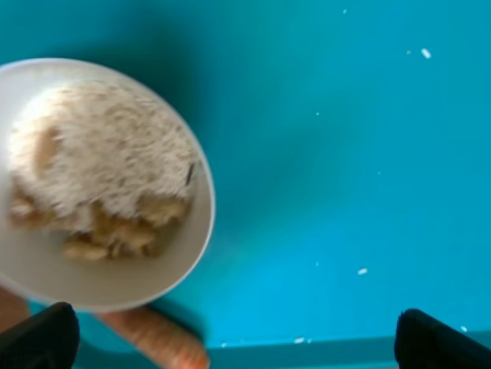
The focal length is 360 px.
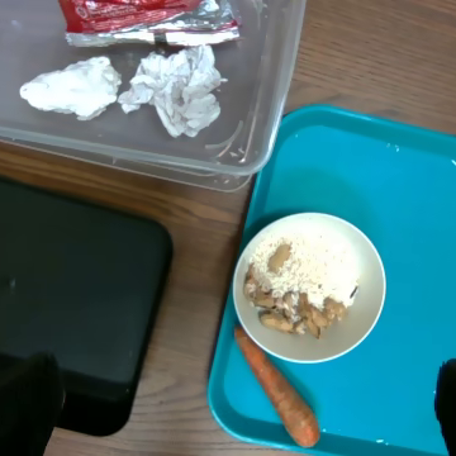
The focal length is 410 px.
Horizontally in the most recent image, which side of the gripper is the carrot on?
Right.
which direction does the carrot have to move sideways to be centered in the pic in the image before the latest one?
Right.
